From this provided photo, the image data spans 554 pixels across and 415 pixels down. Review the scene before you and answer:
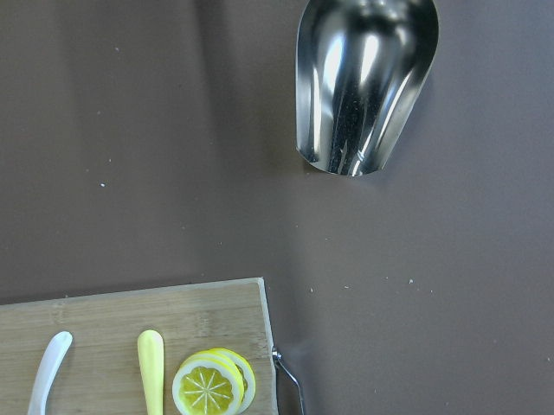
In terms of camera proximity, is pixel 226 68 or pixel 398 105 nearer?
pixel 398 105

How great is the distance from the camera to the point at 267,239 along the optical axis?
338 mm

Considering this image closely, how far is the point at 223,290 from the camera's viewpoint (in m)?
0.331

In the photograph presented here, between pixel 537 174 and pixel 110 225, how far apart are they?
35.4cm

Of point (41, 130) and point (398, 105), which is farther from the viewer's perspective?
point (41, 130)

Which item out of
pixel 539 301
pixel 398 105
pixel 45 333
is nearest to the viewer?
pixel 398 105

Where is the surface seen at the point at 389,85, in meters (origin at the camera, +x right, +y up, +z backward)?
(0.080, 0.087, -0.289)

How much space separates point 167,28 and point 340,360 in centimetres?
31.7

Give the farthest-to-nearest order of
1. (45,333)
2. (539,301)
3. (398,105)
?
1. (45,333)
2. (539,301)
3. (398,105)

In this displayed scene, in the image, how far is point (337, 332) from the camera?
0.335 metres

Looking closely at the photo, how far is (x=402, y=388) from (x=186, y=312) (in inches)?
7.48

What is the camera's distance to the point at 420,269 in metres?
0.321

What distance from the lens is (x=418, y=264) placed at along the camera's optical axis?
321 millimetres

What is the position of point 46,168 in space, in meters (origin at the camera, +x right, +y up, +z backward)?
(-0.211, 0.035, -0.364)

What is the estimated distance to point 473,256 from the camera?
12.37 inches

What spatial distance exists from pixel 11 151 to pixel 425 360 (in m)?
0.408

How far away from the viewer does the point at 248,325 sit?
330 mm

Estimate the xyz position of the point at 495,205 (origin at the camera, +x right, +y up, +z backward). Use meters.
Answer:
(0.168, 0.001, -0.309)

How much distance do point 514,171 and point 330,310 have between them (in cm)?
18.1

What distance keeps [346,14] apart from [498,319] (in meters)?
0.260

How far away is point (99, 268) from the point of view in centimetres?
36.3

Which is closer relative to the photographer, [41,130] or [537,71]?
[537,71]

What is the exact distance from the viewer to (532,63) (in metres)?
0.298
